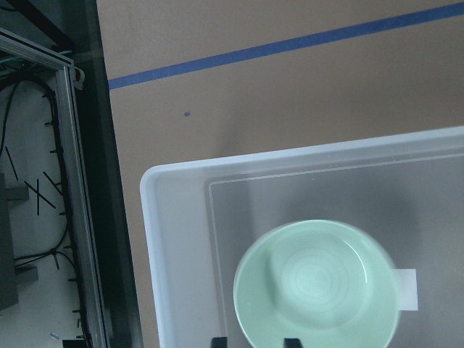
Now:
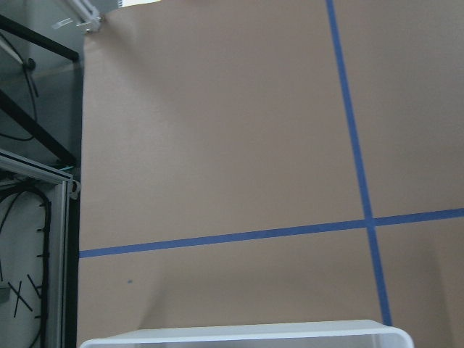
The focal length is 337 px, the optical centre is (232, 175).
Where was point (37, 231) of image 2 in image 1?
[45, 125]
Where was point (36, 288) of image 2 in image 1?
[55, 185]
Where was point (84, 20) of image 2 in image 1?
out of view
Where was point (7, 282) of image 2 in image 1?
[23, 181]
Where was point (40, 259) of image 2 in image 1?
[54, 155]
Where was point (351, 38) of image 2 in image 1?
out of view
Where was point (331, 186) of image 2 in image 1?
out of view
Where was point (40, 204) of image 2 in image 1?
[43, 95]
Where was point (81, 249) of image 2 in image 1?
[111, 77]
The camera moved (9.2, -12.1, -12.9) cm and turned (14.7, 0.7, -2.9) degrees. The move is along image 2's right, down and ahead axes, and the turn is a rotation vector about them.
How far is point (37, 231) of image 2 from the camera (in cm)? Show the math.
In image 1: (45, 125)
Lens distortion: small
Corrected for the turn = (45, 125) rotated by (-14.7, -0.7, 2.9) degrees = (42, 202)
Disparity in y = 202 - 231 = -29 px
Pixels from centre = 202 - 175 = 27 px
Depth = (focal length × move down - pixels from centre × move ahead) / disparity = (337 × (-12.1) - 27 × (-12.9)) / (-29) = (-4077.7 - (-348.3)) / (-29) = -3729.4 / (-29) = 128.6 cm
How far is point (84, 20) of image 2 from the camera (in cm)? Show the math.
In image 1: out of view, so can't triangulate
Depth by eye ≈ 56.4 cm
